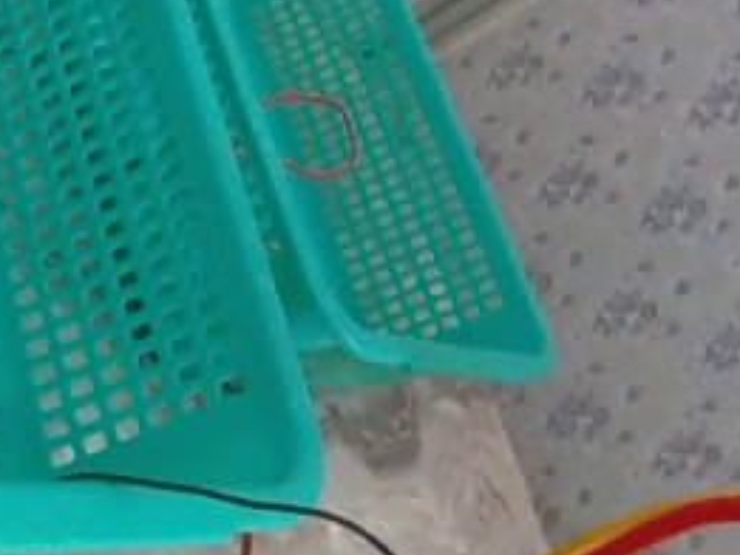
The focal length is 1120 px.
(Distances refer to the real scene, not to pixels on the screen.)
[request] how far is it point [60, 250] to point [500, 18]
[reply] 63.7 cm
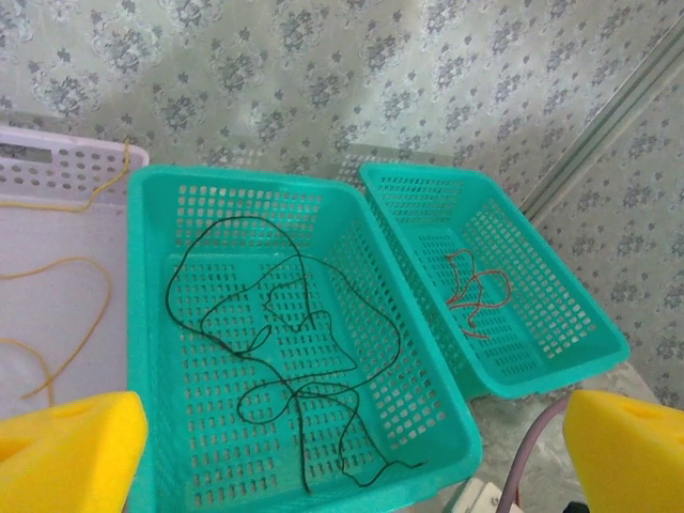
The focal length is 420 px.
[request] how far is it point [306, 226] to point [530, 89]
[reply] 43.5 cm
